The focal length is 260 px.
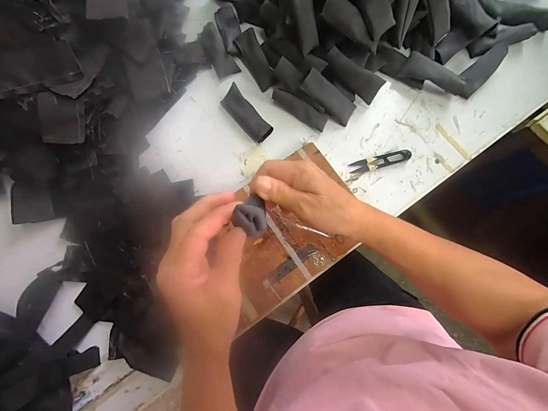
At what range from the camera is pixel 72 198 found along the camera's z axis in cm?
41.8

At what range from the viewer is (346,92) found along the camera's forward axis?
17.79 inches

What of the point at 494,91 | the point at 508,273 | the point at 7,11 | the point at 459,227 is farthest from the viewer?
the point at 459,227

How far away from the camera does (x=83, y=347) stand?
397 millimetres

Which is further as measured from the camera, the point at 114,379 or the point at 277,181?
the point at 114,379

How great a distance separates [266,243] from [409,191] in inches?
9.74

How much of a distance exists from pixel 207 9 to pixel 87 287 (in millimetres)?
534

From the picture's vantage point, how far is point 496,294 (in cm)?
24.6

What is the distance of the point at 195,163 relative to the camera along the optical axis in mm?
450

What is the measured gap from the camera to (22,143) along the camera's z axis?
385 mm

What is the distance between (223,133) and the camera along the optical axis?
46.1 cm

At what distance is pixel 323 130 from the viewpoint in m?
0.455

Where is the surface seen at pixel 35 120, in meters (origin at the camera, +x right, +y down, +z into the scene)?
(-0.340, -0.122, 0.375)

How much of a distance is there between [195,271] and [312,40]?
404 mm

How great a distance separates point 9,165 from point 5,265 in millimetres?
160

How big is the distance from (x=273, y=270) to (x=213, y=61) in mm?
382

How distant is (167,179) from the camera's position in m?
0.436

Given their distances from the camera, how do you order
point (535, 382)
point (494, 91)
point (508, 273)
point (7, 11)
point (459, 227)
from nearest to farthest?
point (535, 382)
point (508, 273)
point (7, 11)
point (494, 91)
point (459, 227)

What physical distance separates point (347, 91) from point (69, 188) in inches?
18.84

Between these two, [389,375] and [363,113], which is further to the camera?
[363,113]

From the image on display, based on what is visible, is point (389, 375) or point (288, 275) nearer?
point (389, 375)

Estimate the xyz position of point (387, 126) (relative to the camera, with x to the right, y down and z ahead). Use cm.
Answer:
(19.6, -13.7, 45.5)

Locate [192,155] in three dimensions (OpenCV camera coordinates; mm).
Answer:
(-140, -86, 453)
